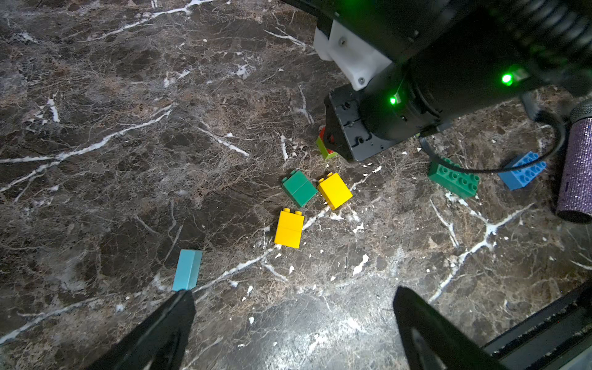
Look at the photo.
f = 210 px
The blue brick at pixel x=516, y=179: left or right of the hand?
right
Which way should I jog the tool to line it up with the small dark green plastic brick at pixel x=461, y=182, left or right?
right
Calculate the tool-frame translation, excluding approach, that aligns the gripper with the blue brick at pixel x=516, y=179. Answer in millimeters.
right: 356 mm and down: 59 mm
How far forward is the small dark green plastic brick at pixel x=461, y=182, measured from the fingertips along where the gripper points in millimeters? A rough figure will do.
209 mm
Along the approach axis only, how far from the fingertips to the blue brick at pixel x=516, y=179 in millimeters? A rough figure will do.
227 mm
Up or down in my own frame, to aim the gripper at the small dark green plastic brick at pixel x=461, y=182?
down
